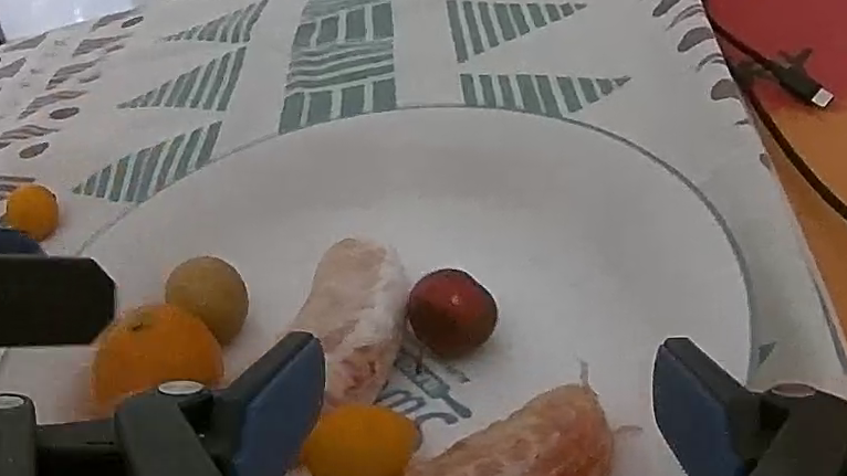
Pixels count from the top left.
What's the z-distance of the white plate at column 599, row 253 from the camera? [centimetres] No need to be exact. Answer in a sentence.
The white plate at column 599, row 253 lies at roughly 24 centimetres from the camera.

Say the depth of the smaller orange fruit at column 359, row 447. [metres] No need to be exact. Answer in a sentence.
The z-distance from the camera to the smaller orange fruit at column 359, row 447 is 0.19 metres.

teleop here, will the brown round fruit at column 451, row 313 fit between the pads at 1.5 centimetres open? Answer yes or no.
no

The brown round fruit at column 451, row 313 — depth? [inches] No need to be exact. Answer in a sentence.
The distance between the lens and the brown round fruit at column 451, row 313 is 9 inches.

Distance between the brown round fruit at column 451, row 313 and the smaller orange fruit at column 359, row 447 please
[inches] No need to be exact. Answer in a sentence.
The brown round fruit at column 451, row 313 and the smaller orange fruit at column 359, row 447 are 2 inches apart.

